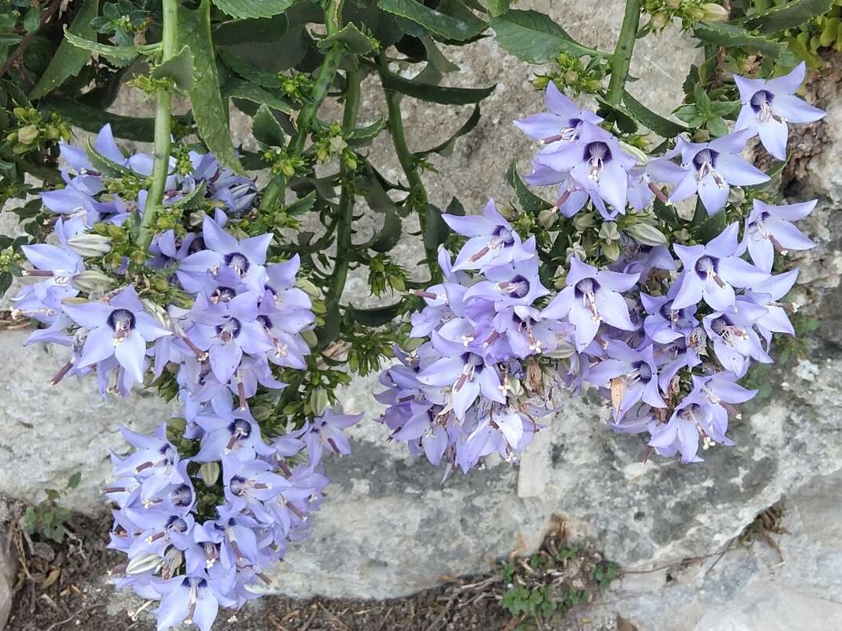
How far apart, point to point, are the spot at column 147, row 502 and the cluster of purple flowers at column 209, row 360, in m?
0.089 m
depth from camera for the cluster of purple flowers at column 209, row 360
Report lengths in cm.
48.0 cm
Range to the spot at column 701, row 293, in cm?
47.4 cm
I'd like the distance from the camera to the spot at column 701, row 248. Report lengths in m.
0.474 m
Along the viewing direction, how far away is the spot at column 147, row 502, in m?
0.536 m
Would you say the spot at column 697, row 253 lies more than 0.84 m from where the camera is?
no
